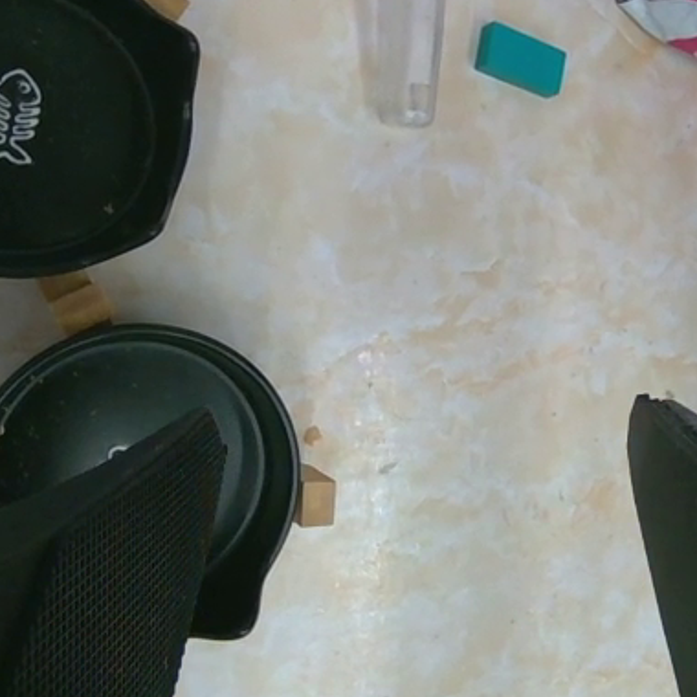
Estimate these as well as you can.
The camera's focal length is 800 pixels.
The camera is 380 mm above the table.
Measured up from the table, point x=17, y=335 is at 0 mm.
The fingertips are 247 mm off the table.
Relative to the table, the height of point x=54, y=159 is 25 mm.
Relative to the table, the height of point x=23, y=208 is 25 mm.
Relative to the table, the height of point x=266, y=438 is 34 mm.
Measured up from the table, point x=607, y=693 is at 0 mm.
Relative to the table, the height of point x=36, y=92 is 26 mm.
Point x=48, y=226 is 25 mm above the table.
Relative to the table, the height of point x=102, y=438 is 24 mm.
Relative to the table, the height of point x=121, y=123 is 25 mm.
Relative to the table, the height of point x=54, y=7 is 28 mm.
